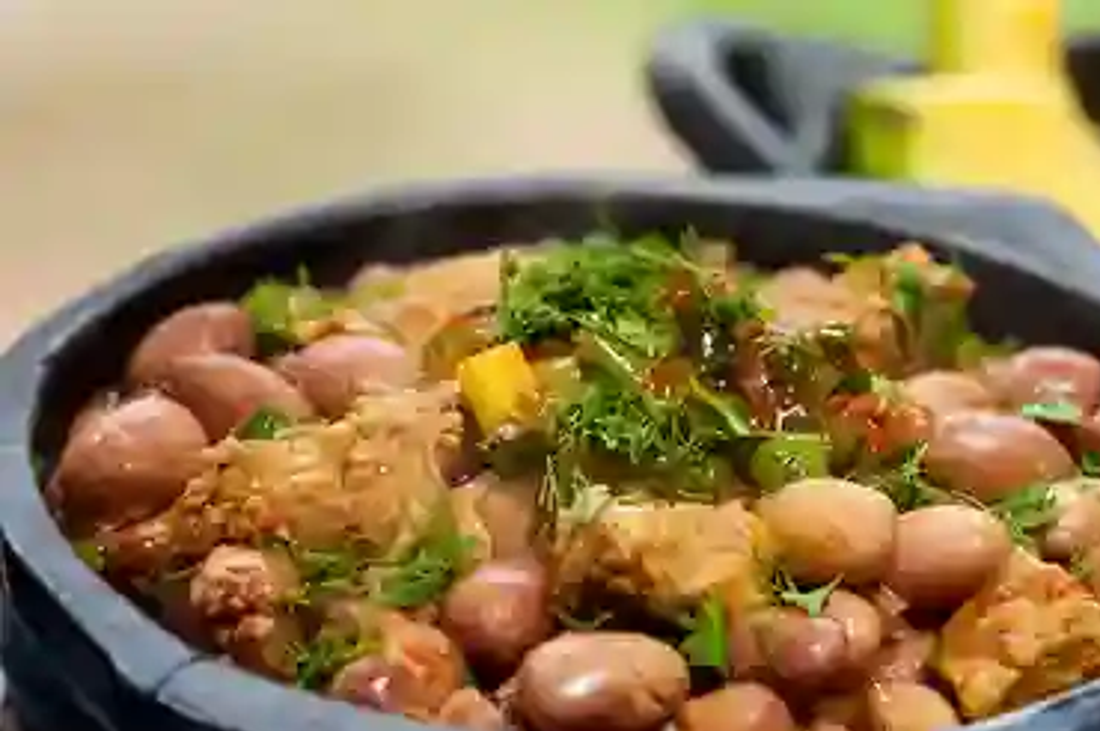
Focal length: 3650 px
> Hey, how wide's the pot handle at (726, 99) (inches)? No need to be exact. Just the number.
1
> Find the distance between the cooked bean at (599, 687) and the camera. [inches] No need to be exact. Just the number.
17
